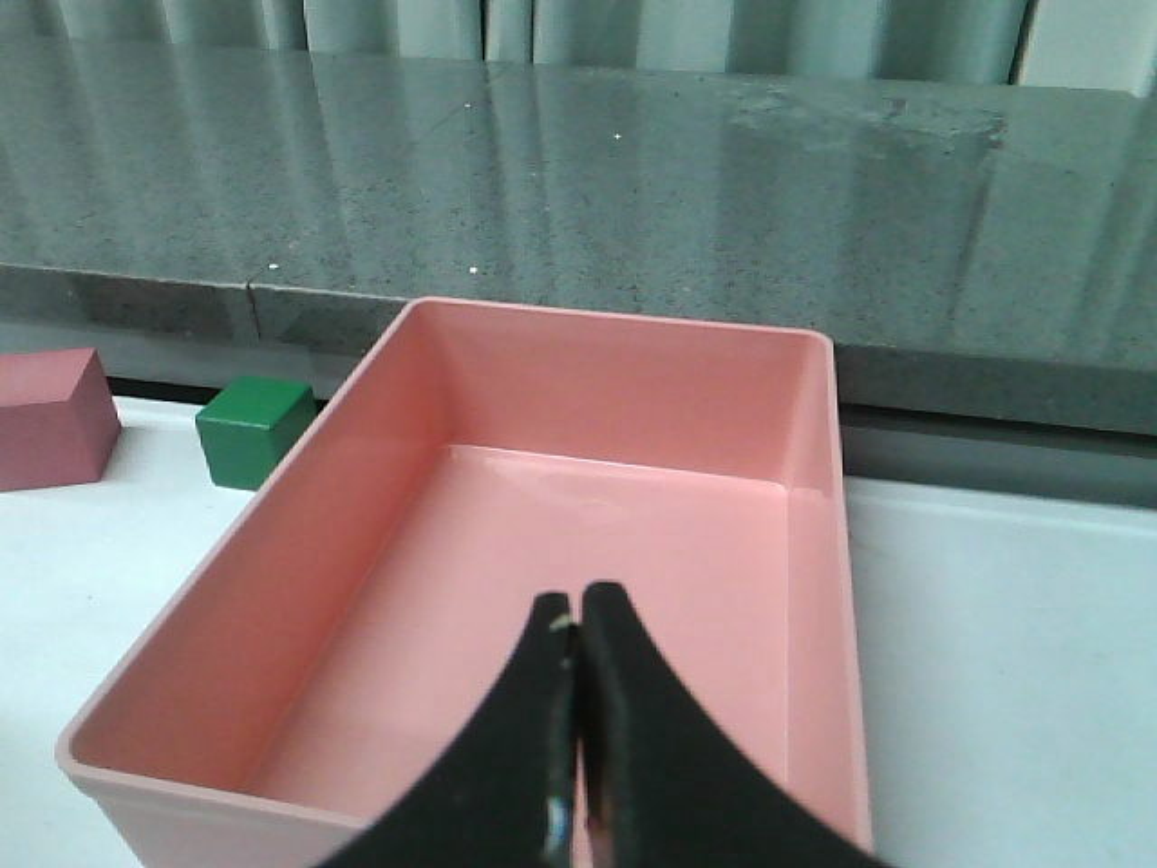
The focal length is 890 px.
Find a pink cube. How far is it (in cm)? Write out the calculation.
Position in the image: (58, 415)
Endpoints: (60, 351), (60, 483)
Apparent span = 483 - 351 = 132 px
Actual span ~ 7.8 cm
Distance from the camera = focal length * actual span / apparent span = 890 * 7.8 / 132 = 52.6 cm
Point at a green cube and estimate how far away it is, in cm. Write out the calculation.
Position in the image: (259, 416)
Endpoints: (209, 474), (284, 381)
Apparent span = sqrt((284 - 209)**2 + (474 - 381)**2) = 119 px
Actual span ~ 6.9 cm
Distance from the camera = focal length * actual span / apparent span = 890 * 6.9 / 119 = 51.6 cm
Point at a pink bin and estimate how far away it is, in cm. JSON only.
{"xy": [508, 452], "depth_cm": 55.7}
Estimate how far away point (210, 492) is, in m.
0.523
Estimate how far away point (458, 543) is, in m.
0.487
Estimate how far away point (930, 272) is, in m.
0.582
